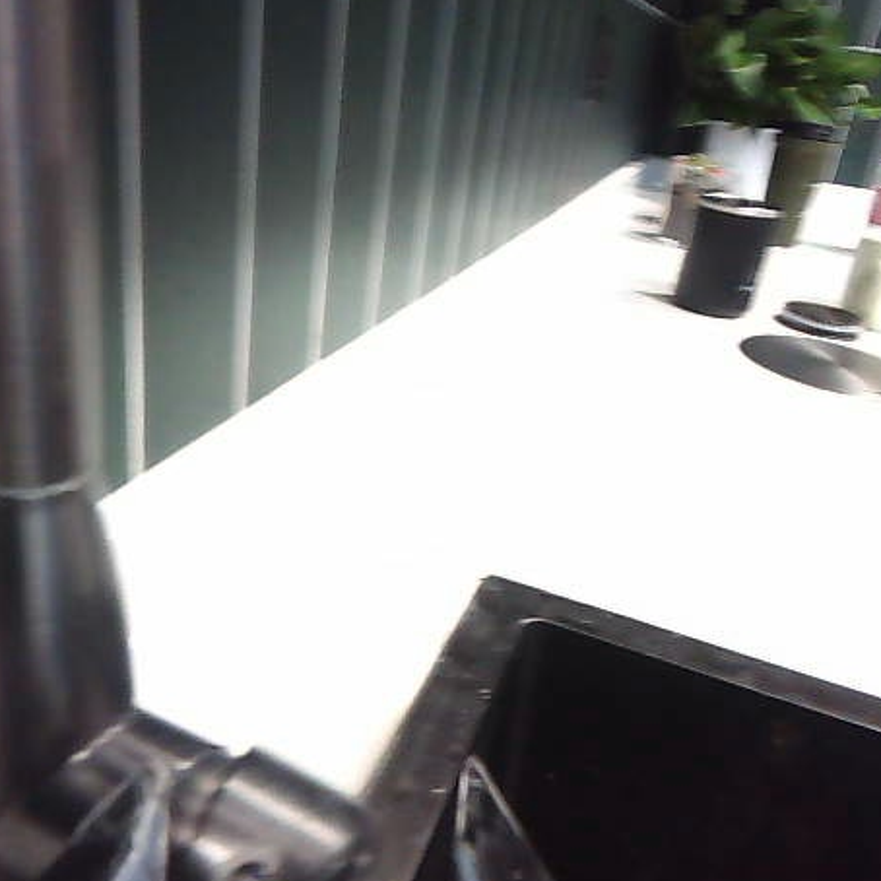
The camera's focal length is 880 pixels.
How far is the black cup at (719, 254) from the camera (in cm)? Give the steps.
Physical span ≈ 7.3 cm
Edges: (687, 246), (762, 266)
Span in the image = √((762 − 687)² + (266 − 246)²) = 78 px
Distance from the camera = focal length × physical span ÷ span in the image = 880 × 7.3 ÷ 78 = 82.4 cm
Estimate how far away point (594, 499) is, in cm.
50.0
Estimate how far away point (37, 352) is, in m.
0.142
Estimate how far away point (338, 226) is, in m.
0.457
